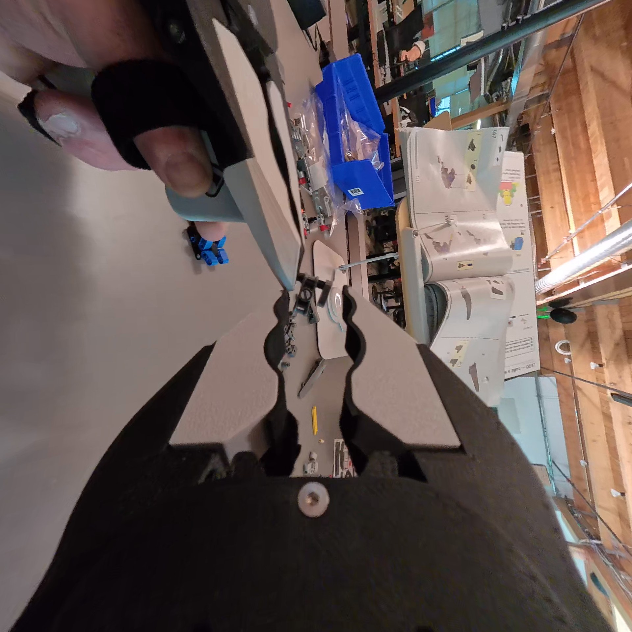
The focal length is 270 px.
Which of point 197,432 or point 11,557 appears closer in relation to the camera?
point 197,432

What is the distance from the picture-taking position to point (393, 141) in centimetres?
208.7

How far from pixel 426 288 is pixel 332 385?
248mm

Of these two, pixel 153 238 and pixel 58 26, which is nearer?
pixel 58 26

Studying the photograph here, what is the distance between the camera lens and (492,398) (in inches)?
20.16

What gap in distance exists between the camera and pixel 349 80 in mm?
575

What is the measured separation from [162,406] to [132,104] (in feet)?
0.342

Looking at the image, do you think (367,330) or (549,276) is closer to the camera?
(367,330)

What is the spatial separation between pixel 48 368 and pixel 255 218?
0.156 m

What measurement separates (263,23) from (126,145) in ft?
0.279

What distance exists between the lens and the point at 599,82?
11.888 feet

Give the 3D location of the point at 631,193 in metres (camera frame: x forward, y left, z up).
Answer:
(3.345, -3.980, 1.551)

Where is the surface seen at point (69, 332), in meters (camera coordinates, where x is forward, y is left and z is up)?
(0.167, 0.155, -0.011)

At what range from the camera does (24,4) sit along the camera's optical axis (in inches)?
3.31

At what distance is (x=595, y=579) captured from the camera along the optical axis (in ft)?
15.401

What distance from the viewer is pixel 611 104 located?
138.52 inches

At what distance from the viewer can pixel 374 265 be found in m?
3.855
